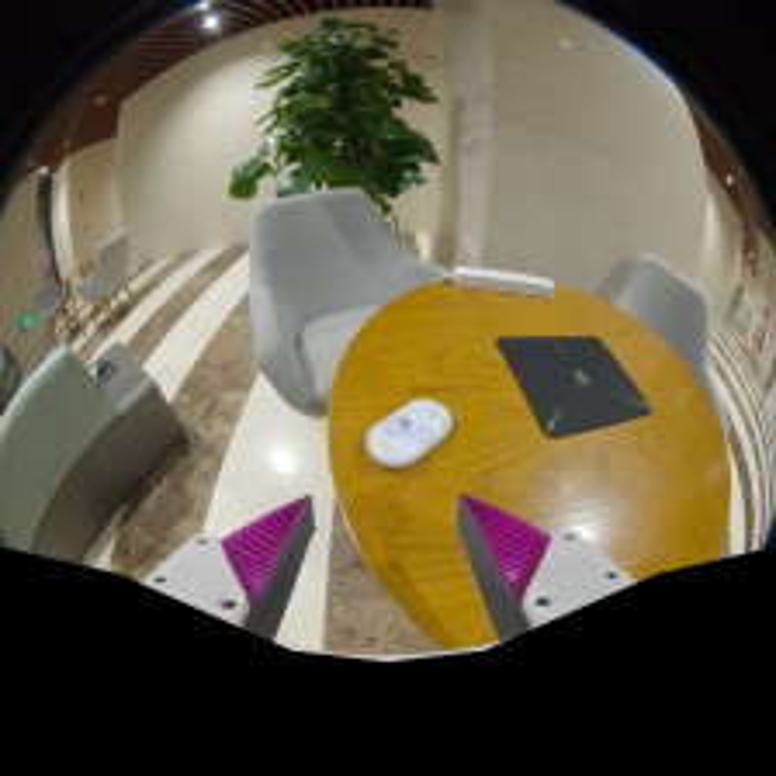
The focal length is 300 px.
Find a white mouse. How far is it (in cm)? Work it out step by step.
Location: (403, 438)
Edges: (396, 414), (421, 452)
Size in pixels = √((421 - 396)² + (452 - 414)²) = 45 px
Physical size ≈ 4.8 cm
Depth = focal length · physical size / size in pixels = 300 · 4.8 / 45 = 32.0 cm
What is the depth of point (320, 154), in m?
1.011
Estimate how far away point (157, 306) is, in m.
2.225
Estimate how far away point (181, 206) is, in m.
2.757
